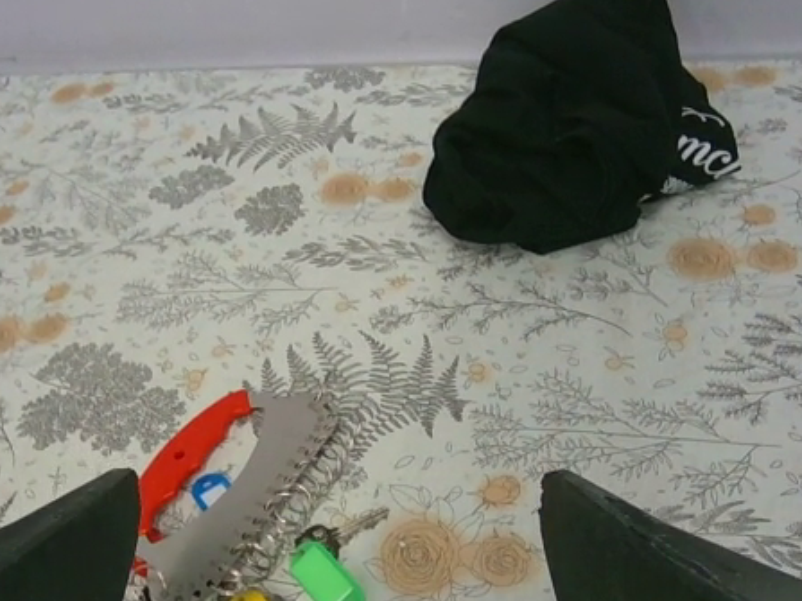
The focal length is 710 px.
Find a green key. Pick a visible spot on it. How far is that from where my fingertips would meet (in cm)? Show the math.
Where the fingertips would meet: pixel (338, 488), depth ~ 14.9 cm
Green key: pixel (325, 580), depth ~ 35.3 cm
Ahead = object depth - fingertip depth = 35.3 - 14.9 = 20.4 cm
Right of the fingertips ~ -0.8 cm
Down from the fingertips ~ 7.2 cm
Total distance = sqrt(ahead**2 + right**2 + down**2) = sqrt(20.4**2 + (-0.8)**2 + 7.2**2) = 21.6 cm
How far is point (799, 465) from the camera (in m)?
0.346
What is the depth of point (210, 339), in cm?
47.8
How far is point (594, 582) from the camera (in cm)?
11.8
